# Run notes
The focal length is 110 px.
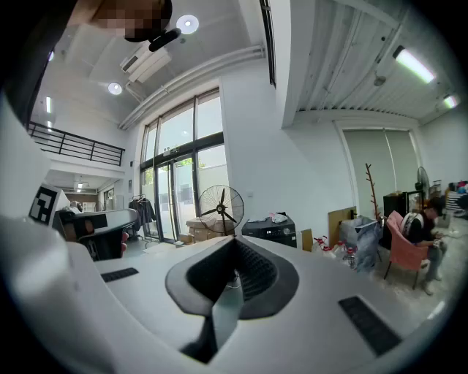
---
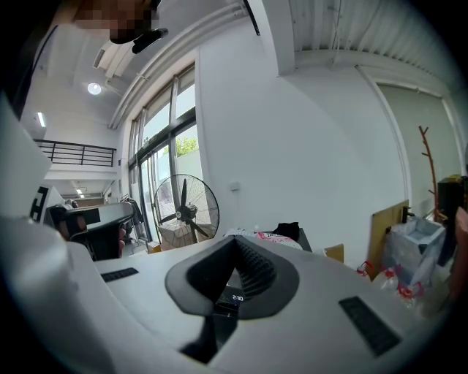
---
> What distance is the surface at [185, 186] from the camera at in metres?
~1.10 m
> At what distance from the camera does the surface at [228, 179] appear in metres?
~1.28 m
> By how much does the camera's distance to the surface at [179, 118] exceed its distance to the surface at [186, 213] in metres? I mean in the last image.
~0.87 m
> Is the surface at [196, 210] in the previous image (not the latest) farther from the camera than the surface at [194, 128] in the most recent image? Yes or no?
Yes
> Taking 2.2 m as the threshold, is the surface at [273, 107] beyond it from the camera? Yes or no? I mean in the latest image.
No
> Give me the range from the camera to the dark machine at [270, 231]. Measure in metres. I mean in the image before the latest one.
~1.20 m
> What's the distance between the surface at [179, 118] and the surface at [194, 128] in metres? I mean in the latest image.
~0.49 m
